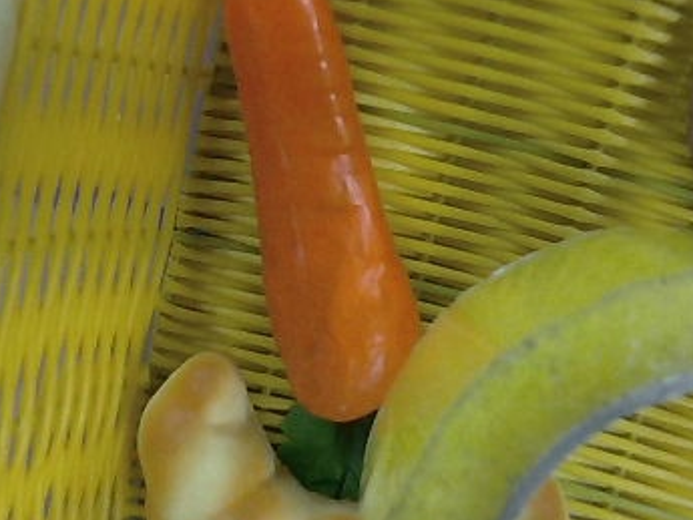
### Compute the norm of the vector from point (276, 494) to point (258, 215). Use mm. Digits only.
73

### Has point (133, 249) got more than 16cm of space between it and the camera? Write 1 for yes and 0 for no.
1

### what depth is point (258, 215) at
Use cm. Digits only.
23.8

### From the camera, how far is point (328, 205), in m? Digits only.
0.227

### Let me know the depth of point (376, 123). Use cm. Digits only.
24.8

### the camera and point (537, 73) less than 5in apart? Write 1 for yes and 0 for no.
0

